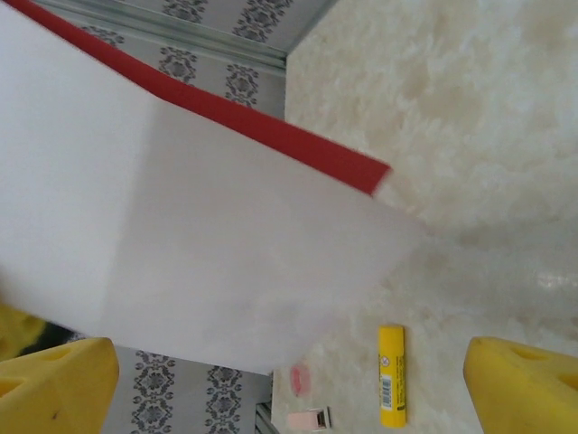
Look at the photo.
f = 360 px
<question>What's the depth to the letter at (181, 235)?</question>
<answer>11.9 cm.</answer>
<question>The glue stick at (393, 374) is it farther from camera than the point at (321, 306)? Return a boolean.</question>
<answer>True</answer>
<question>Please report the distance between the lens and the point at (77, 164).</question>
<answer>10.6 cm.</answer>
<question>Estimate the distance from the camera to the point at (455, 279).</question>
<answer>31.5 cm.</answer>
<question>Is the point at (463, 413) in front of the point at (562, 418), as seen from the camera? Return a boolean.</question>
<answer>False</answer>
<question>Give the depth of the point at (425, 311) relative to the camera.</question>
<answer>34.3 cm.</answer>
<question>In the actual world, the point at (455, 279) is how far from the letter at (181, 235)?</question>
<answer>27.3 cm.</answer>
